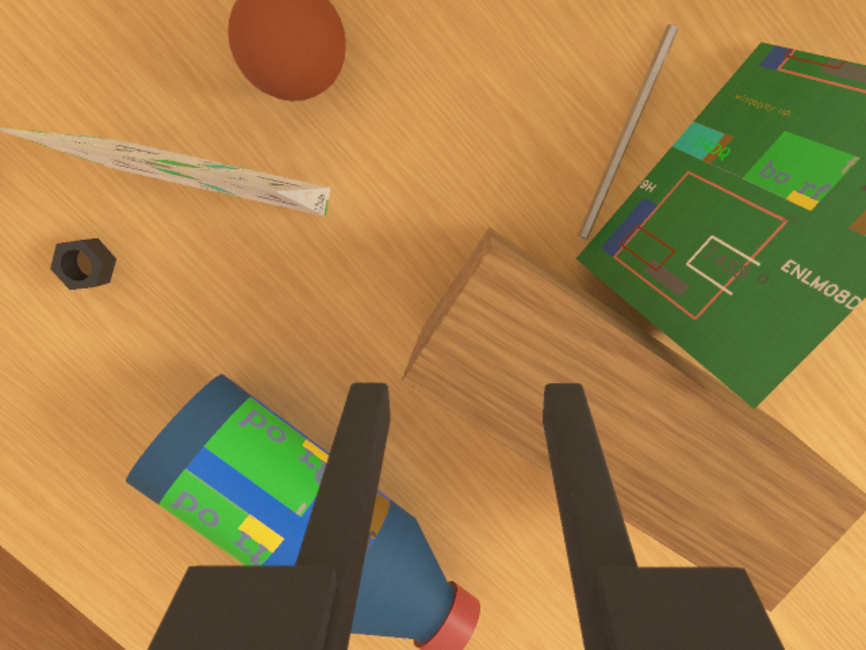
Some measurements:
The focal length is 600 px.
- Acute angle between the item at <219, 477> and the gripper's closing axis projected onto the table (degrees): 40
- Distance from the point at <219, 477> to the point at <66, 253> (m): 0.115
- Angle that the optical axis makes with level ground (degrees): 75
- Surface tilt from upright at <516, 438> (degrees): 90
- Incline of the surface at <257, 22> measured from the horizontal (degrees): 12
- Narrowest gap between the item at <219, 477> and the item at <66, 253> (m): 0.062
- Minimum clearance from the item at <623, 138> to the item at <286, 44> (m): 0.106
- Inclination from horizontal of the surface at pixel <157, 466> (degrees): 1
